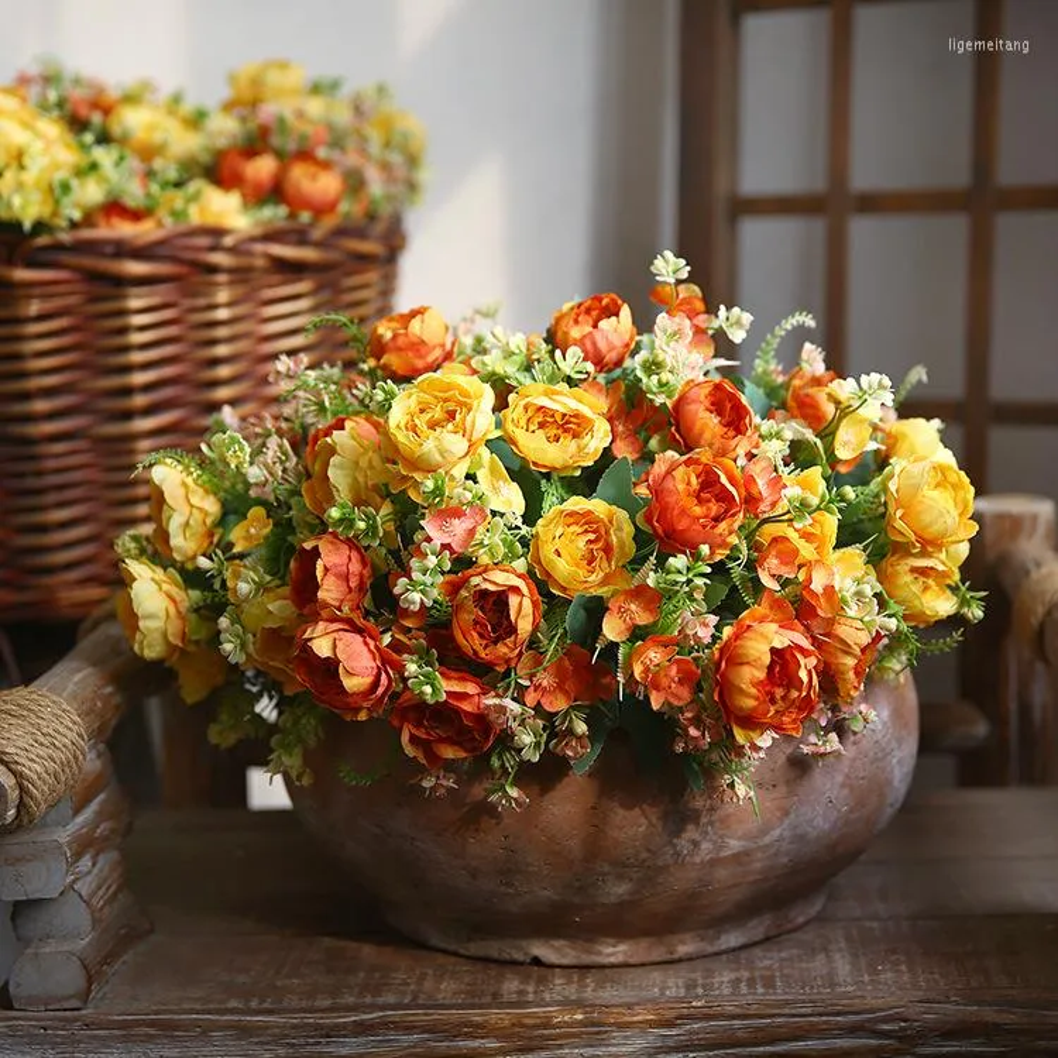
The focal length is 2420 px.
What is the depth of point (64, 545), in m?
1.601
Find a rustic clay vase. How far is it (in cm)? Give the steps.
Pixel: (612, 844)
Opposite edges: (346, 865), (892, 814)
Span in pixels = sqrt((892 - 346)^2 + (865 - 814)^2) = 548 px
True span: about 28.8 cm
Depth = focal length * true span / span in pixels = 2420 * 28.8 / 548 = 127.2 cm
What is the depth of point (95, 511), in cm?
159.8
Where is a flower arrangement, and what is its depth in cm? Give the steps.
Pixel: (555, 548)
Opposite edges: (124, 569), (971, 526)
Span in pixels = sqrt((971 - 124)^2 + (569 - 526)^2) = 848 px
True span: about 43.0 cm
Depth = focal length * true span / span in pixels = 2420 * 43.0 / 848 = 122.7 cm
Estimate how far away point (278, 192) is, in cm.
166.2
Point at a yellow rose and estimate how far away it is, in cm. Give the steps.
Pixel: (440, 425)
Opposite edges: (401, 471), (480, 380)
Span in pixels = sqrt((480 - 401)^2 + (471 - 380)^2) = 121 px
True span: about 5.9 cm
Depth = focal length * true span / span in pixels = 2420 * 5.9 / 121 = 118.0 cm
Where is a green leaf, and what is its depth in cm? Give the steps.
Pixel: (619, 488)
Opposite edges: (610, 466), (634, 521)
Span in pixels = sqrt((634 - 610)^2 + (521 - 466)^2) = 60 px
True span: about 3.0 cm
Depth = focal length * true span / span in pixels = 2420 * 3.0 / 60 = 121.0 cm
